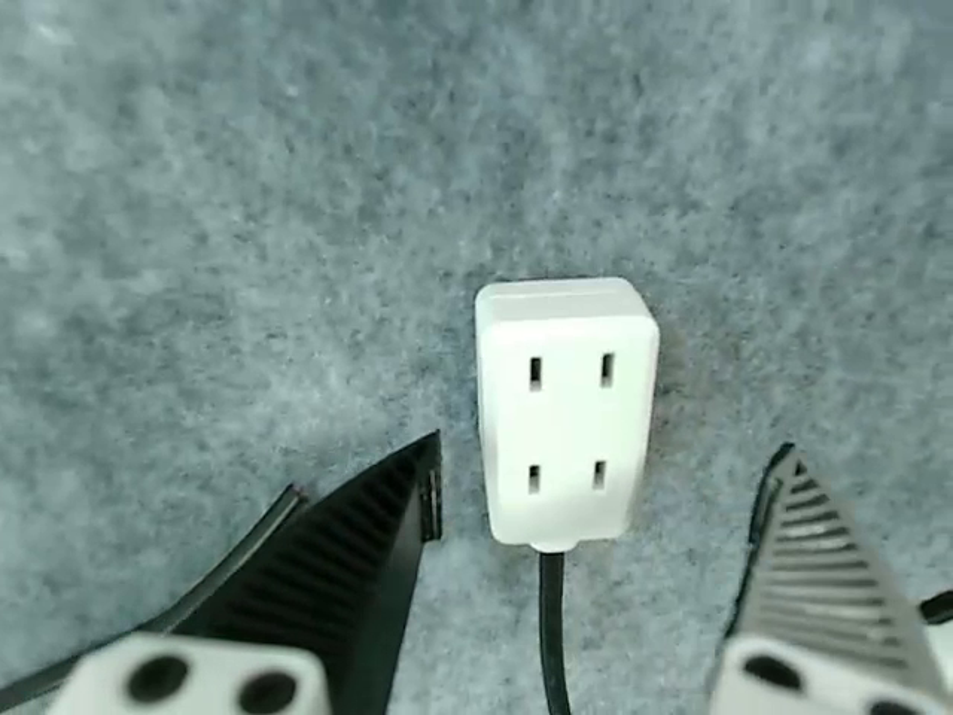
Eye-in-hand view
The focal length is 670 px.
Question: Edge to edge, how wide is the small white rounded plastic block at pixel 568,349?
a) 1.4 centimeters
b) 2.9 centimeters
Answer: b

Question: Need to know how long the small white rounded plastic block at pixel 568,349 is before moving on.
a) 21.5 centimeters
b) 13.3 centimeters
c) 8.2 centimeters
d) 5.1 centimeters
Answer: d

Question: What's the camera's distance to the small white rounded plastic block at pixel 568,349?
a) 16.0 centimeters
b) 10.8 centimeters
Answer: b

